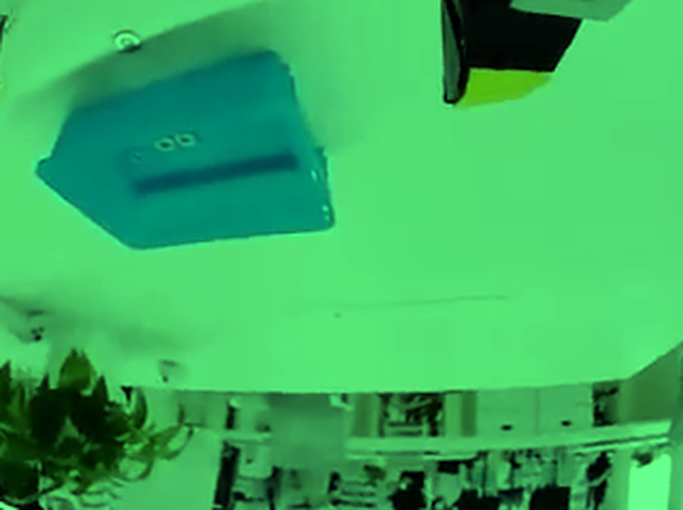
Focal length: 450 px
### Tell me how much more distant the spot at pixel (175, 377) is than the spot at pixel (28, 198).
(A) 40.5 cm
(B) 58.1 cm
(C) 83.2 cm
(B) 58.1 cm

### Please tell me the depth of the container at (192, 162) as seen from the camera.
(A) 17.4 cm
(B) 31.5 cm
(B) 31.5 cm

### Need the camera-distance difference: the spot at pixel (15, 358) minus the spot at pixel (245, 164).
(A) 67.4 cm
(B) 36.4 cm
(A) 67.4 cm

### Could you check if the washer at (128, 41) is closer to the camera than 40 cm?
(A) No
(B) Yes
(B) Yes

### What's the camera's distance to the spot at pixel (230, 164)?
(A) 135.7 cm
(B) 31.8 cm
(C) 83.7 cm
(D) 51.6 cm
(B) 31.8 cm

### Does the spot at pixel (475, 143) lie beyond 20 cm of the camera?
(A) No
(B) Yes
(B) Yes

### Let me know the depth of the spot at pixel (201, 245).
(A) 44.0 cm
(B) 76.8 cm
(A) 44.0 cm

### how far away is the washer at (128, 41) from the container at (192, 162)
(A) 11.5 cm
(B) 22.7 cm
(A) 11.5 cm

